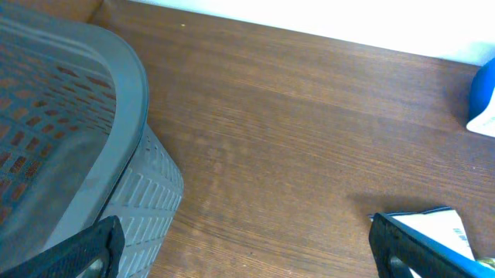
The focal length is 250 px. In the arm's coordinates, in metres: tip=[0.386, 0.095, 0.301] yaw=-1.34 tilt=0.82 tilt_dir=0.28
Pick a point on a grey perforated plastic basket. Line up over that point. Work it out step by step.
Grey perforated plastic basket: at (83, 153)
Spot straight below the gripper: (259, 234)
Gap right in the image ~ -0.291 m
Gap up in the image ~ 0.123 m
Image right, in the arm's axes = (cos(yaw), sin(yaw)) = (cos(-1.34), sin(-1.34)) = (0.229, -0.973)
Image up, in the arm's axes = (-sin(yaw), cos(yaw)) = (0.973, 0.229)
Move = gap right * image right + gap up * image up = -0.291 * (0.229, -0.973) + 0.123 * (0.973, 0.229) = (0.053, 0.311) m
Target = tip + move = (0.386, 0.095) + (0.053, 0.311) = (0.439, 0.406) m
Length of the move = sqrt(0.053**2 + 0.311**2) = 0.315 m
Already lined up (within 0.02 m)? 0.315 >= 0.02, so no
